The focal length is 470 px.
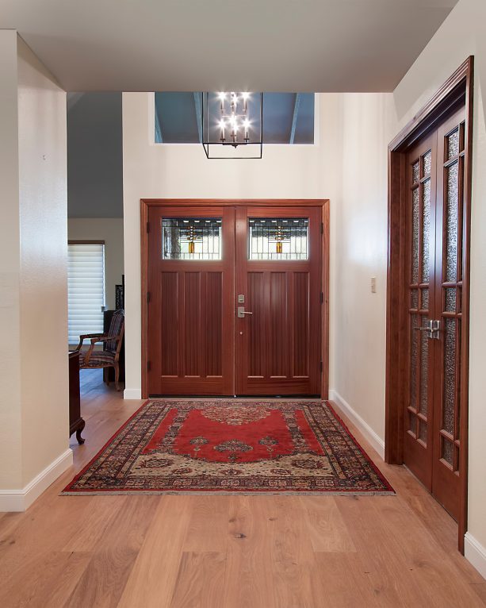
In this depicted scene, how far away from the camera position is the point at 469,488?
1.97 meters

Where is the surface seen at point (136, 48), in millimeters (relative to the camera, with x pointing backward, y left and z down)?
(-2486, 558, -1343)

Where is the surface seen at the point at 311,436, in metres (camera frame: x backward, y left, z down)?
(-3.67, -0.54, 1.02)

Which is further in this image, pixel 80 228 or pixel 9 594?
pixel 80 228

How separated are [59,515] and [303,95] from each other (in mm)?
5521

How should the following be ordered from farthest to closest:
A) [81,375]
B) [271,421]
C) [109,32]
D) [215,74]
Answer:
[81,375] → [271,421] → [215,74] → [109,32]

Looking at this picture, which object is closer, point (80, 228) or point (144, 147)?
point (144, 147)

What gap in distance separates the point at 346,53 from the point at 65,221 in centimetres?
193

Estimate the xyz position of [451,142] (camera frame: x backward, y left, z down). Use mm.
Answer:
(-2363, -1041, -806)

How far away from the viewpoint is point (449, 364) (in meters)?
2.37

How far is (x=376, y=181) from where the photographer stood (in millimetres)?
3477

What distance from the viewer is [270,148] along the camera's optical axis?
199 inches

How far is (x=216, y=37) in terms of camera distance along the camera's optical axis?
7.81 feet

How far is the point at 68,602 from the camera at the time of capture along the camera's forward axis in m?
1.68

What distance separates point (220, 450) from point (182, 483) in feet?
2.04

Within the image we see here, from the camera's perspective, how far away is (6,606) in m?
1.66

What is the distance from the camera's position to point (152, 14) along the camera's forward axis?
2.19 meters

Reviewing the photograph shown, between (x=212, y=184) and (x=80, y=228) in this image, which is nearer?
(x=212, y=184)

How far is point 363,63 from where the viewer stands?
104 inches

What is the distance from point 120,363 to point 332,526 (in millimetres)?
4135

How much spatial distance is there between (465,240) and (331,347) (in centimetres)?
319

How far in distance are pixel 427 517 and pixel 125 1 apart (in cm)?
279

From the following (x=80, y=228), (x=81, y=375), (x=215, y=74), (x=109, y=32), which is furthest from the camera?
(x=80, y=228)
